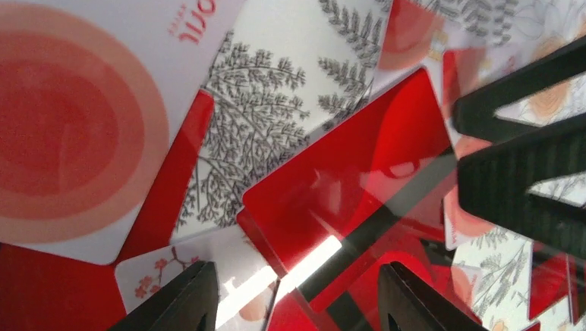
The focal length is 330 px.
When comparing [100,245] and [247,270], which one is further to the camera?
[247,270]

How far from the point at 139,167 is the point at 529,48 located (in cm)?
17.6

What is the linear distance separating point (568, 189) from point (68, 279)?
24.6 centimetres

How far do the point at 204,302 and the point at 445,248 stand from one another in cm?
11.0

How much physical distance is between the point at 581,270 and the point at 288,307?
0.724 ft

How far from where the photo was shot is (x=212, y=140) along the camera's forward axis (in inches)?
3.67

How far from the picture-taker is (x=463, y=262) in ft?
0.514

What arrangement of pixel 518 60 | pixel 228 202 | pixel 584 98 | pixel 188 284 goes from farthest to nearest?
1. pixel 584 98
2. pixel 518 60
3. pixel 228 202
4. pixel 188 284

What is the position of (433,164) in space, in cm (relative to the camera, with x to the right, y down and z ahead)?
(5.8, 0.0, 13.4)

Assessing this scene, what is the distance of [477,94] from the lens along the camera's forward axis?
124 mm

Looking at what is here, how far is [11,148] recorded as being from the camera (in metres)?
0.072

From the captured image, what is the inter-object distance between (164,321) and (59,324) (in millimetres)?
43

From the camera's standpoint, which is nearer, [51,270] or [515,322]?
[51,270]

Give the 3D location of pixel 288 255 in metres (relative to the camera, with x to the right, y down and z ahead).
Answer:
(-0.001, 0.030, 0.109)

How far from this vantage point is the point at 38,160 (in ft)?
0.246

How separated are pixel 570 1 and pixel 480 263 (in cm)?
13.9

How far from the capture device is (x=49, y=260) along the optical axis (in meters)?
0.080

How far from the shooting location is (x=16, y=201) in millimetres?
75

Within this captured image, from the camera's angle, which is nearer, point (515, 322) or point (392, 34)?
point (392, 34)

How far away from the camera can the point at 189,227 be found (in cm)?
9.4

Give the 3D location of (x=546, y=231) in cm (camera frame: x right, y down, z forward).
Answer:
(6.0, 1.6, 7.7)

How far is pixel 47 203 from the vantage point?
78mm

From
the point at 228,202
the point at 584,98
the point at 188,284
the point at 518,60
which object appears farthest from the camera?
the point at 584,98
